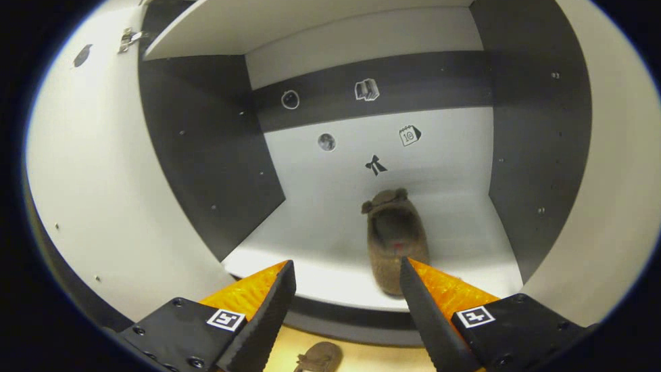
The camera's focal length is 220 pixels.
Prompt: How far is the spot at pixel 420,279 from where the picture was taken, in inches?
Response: 4.2 inches or so.

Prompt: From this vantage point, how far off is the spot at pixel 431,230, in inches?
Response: Its depth is about 12.9 inches.

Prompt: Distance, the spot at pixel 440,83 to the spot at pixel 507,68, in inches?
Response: ~5.7 inches

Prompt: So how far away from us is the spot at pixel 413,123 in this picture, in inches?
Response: Approximately 14.3 inches.

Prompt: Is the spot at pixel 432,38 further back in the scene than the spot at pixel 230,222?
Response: no

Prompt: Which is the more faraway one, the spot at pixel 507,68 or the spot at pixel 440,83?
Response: It would be the spot at pixel 440,83.

